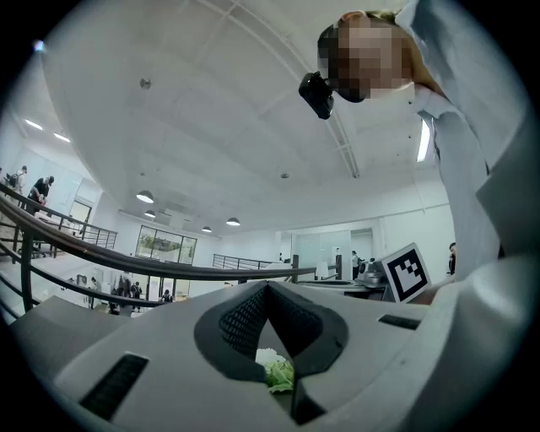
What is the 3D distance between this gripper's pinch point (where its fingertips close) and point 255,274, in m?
0.947

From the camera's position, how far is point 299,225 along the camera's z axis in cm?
402.4

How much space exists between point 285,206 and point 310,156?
79.78 inches

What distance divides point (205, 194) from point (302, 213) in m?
3.966

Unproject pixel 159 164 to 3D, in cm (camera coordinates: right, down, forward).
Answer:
(-360.9, -167.5, 319.0)

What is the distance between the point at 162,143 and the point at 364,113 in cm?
467.9

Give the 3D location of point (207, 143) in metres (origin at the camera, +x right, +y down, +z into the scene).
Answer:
(-1.548, -1.816, 2.743)

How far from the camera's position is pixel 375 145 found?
2129 mm

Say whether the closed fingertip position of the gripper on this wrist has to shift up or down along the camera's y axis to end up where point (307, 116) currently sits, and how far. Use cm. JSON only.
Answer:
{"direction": "up", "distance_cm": 192.8}

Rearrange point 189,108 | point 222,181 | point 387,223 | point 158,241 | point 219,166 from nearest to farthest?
point 189,108 < point 387,223 < point 219,166 < point 222,181 < point 158,241

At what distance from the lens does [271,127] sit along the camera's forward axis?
7.675ft

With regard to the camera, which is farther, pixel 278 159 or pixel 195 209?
pixel 195 209

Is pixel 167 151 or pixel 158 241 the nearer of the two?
pixel 167 151

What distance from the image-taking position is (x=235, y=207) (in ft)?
19.807

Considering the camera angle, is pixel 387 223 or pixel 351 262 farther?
pixel 351 262

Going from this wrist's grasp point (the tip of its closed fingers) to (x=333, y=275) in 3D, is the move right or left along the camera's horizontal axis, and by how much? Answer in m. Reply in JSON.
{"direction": "right", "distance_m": 1.383}

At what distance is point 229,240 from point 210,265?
70.53 inches

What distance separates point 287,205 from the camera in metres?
4.521

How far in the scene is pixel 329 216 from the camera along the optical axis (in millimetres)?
3459

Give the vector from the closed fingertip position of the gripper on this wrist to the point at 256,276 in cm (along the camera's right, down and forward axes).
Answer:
(-11.8, 43.3, 84.0)

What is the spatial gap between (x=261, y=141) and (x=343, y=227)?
4.261 meters

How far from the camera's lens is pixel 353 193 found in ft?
10.253

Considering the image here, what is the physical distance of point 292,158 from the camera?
10.231ft

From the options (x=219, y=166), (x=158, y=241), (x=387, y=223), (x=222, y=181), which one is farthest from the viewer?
(x=158, y=241)

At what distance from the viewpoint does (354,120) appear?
177.5cm

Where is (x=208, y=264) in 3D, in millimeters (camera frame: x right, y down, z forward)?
(-3273, 2643, 6180)

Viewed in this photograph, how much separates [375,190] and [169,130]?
5.379 meters
